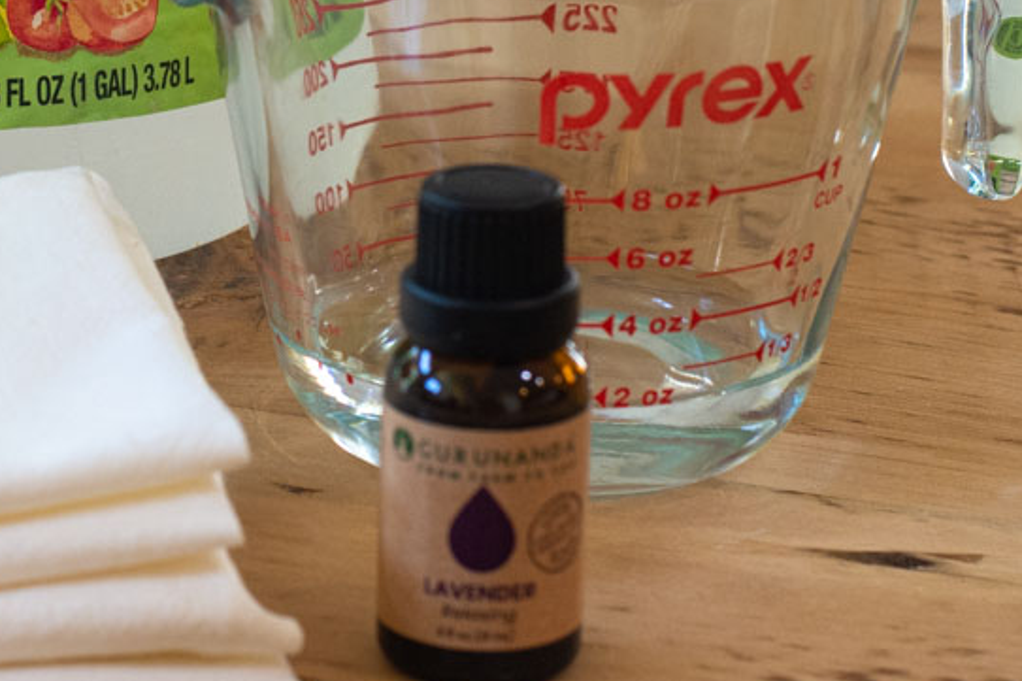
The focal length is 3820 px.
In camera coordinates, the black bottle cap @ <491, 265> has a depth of fifty-five centimetres.
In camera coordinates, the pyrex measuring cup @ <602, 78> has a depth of sixty-one centimetres.
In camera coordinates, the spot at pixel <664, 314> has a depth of sixty-four centimetres.
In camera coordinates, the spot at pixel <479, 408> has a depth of fifty-five centimetres.
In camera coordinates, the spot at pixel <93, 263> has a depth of sixty-two centimetres.
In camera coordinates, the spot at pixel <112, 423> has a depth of fifty-seven centimetres.
